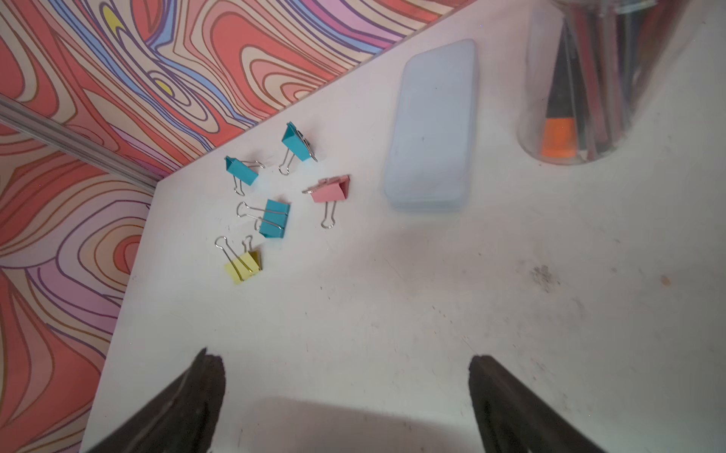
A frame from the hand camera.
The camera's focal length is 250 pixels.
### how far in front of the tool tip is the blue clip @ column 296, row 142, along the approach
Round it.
0.33 m

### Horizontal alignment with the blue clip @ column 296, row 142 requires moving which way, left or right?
Left

